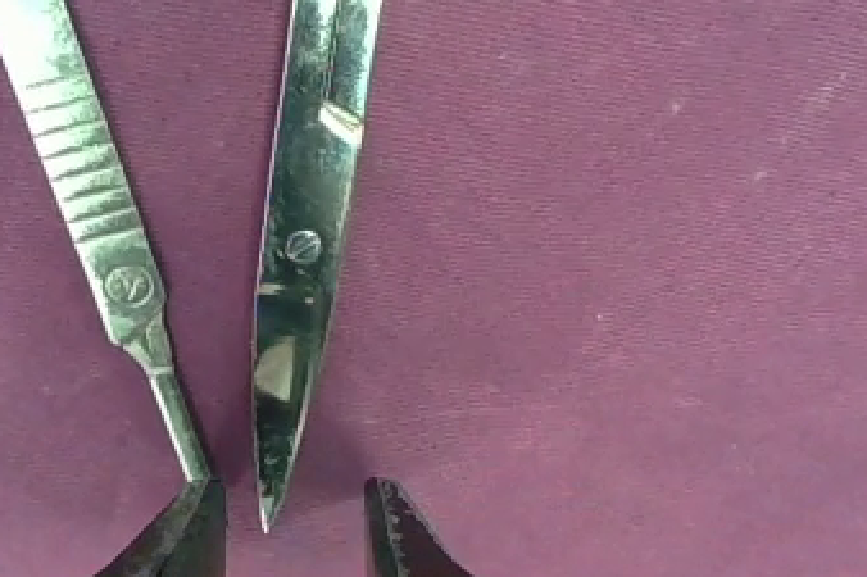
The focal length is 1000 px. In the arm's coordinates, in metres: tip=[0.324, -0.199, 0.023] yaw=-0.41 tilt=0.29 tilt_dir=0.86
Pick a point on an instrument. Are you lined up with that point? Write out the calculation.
Instrument: at (19, 21)
Spot straight below the gripper: (295, 470)
Error right in the image ≈ -0.030 m
Error up in the image ≈ 0.069 m
Image right, in the arm's axes = (cos(yaw), sin(yaw)) = (cos(-0.41), sin(-0.41)) = (0.917, -0.399)
Image up, in the arm's axes = (-sin(yaw), cos(yaw)) = (0.399, 0.917)
Move = error right × image right + error up × image up = -0.030 × (0.917, -0.399) + 0.069 × (0.399, 0.917) = (0.000, 0.075) m
Target = tip + move = (0.324, -0.199) + (0.000, 0.075) = (0.324, -0.124) m
Distance to move = √(0.000² + 0.075²) = 0.075 m
Lined up (within 0.02 m)? 0.075 ≥ 0.02, so no
